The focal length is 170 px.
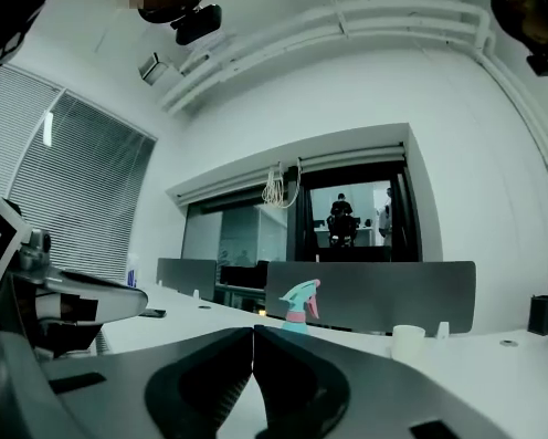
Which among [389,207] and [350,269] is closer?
[350,269]

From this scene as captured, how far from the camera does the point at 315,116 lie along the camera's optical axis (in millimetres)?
1051

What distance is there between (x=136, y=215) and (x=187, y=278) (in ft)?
3.175

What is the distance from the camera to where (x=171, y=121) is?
175.0 cm

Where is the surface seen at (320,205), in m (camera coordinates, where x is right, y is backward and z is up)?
(0.391, -1.396, 0.123)

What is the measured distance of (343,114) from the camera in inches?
38.08

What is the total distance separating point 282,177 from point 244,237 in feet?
2.312

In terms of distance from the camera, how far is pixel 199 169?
1425mm

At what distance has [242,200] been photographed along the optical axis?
68.56 inches

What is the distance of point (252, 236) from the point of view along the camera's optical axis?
1572 mm

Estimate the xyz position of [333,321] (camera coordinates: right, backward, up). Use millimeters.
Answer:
(223, -525, -357)

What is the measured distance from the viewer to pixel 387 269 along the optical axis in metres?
0.501

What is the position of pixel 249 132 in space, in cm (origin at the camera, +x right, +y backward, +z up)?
(-18.4, -127.9, 70.2)

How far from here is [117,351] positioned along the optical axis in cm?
19.9

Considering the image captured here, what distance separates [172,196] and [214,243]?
0.737m

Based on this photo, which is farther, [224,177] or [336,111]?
[224,177]

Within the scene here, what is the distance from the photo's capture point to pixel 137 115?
4.485 feet

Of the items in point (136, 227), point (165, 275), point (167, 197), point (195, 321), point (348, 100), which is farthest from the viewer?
point (167, 197)

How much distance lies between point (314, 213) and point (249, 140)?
776 millimetres

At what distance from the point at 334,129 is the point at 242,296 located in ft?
4.821

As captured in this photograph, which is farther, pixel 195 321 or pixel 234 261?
pixel 234 261

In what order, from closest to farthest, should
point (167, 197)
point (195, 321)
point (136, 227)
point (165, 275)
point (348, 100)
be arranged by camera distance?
point (195, 321), point (348, 100), point (165, 275), point (136, 227), point (167, 197)

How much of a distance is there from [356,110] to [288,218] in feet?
2.719
